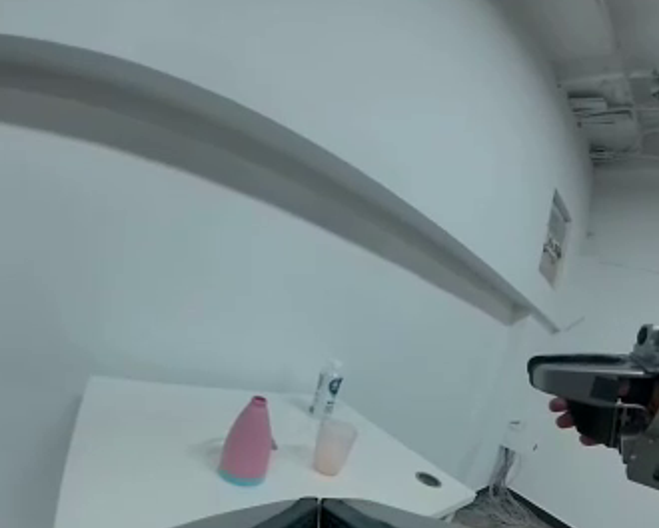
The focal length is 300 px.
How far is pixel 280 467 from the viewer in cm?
48.3

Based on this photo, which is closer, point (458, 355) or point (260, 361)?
point (260, 361)

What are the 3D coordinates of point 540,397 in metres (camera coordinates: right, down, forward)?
(1.705, 0.949, 1.955)

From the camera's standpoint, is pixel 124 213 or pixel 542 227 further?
pixel 542 227

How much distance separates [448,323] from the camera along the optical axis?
4.706ft

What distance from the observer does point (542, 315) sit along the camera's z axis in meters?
1.806

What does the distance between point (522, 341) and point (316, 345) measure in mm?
1566

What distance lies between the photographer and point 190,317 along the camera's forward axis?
2.612 feet

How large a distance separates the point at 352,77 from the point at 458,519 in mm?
2386

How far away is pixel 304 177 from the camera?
3.247ft

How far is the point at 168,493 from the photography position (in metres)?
0.321

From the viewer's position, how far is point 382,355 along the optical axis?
119.9cm

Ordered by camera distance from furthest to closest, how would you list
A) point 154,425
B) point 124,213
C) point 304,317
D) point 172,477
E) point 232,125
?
point 304,317 → point 232,125 → point 124,213 → point 154,425 → point 172,477

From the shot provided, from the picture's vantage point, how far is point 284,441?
0.595 metres

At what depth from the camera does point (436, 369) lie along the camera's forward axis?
1.408m

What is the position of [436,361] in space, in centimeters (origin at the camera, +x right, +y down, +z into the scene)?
(54.2, 46.4, 140.5)

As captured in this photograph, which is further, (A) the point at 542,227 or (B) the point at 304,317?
(A) the point at 542,227

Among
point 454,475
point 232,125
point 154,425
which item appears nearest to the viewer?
point 154,425

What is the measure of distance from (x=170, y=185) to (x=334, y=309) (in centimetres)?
64.9

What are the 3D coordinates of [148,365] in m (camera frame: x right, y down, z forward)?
(-0.508, 0.257, 0.724)

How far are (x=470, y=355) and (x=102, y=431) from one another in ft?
5.632

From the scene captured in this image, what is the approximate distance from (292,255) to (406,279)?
526mm

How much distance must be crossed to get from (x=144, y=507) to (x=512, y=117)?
1964 millimetres
